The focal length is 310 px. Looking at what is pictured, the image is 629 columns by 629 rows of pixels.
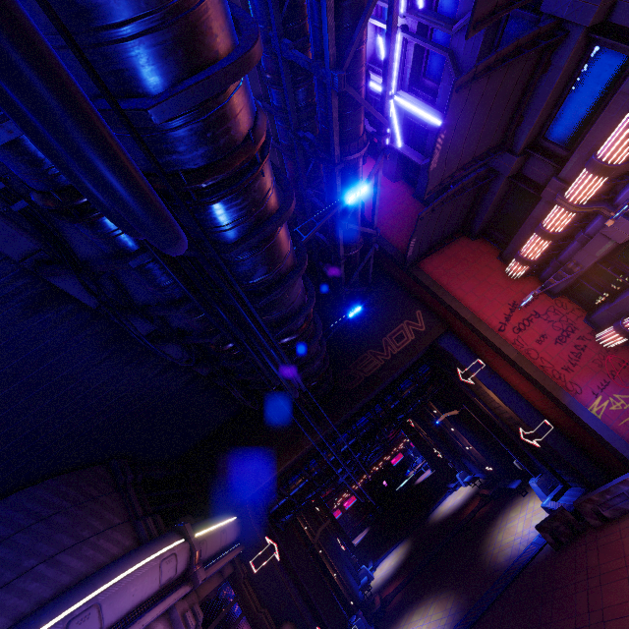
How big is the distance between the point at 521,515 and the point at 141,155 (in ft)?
73.7

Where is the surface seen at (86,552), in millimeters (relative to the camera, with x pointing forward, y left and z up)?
(8461, 6121, -6412)

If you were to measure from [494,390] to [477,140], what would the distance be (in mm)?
11278

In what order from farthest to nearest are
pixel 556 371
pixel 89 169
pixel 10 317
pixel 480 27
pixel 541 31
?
pixel 556 371
pixel 541 31
pixel 480 27
pixel 10 317
pixel 89 169

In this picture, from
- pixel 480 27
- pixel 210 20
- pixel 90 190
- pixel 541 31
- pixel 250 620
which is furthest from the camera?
pixel 250 620

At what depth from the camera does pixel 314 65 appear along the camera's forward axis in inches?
305

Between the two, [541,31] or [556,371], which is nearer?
[541,31]

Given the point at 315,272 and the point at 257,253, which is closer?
the point at 257,253

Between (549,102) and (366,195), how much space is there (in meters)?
9.72

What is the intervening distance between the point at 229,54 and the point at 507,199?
15667 millimetres

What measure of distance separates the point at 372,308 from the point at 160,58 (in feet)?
53.5

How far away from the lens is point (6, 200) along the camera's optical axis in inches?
158

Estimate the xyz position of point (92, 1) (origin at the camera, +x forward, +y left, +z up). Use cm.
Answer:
(218, 154, 217)

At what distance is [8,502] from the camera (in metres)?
8.44

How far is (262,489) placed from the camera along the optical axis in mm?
16531

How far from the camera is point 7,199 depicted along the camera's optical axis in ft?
13.1

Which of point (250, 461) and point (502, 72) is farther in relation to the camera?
point (250, 461)

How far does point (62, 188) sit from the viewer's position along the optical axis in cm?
352

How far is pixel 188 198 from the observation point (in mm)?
3750

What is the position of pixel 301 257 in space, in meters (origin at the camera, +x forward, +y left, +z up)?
(6.06, 0.26, 1.09)

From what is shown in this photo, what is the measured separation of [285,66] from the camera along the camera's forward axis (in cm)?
885

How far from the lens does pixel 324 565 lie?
20250mm

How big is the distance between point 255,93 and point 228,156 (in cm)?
986
